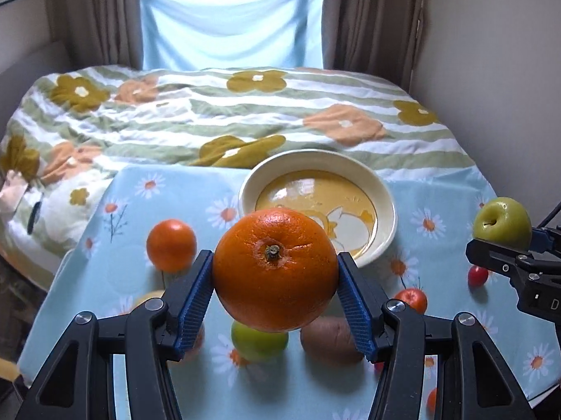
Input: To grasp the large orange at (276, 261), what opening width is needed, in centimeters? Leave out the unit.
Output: 5.2
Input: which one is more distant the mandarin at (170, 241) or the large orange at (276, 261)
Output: mandarin
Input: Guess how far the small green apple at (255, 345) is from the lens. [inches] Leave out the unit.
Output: 7.2
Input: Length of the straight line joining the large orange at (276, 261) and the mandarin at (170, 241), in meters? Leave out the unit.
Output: 0.192
